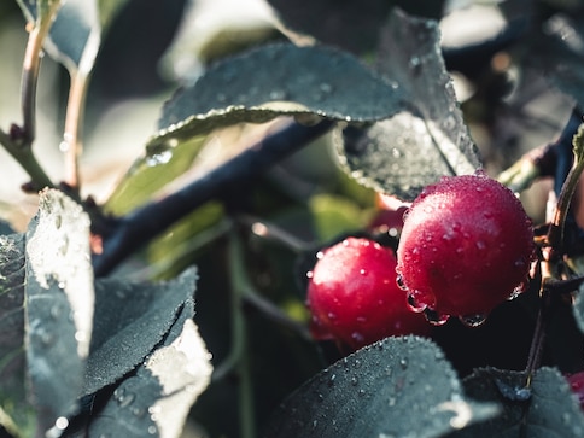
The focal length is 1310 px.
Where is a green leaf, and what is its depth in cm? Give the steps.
Position in the image: (278, 92)
Opposite edges: (164, 106), (396, 89)
Size in pixels = sqrt((396 - 164)^2 + (106 - 89)^2) = 233 px
True size ≈ 4.1 cm
Distance from the camera = focal length * true size / size in pixels = 1310 * 4.1 / 233 = 23.1 cm
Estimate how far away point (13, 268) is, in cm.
19.0
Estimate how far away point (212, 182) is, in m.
0.289
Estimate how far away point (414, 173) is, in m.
0.225
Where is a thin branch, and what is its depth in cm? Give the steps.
Position in the image: (200, 193)
Opposite edges: (92, 261), (328, 121)
Size in pixels = sqrt((328 - 92)^2 + (261 - 121)^2) = 274 px
True size ≈ 6.0 cm
Distance from the camera = focal length * true size / size in pixels = 1310 * 6.0 / 274 = 28.7 cm
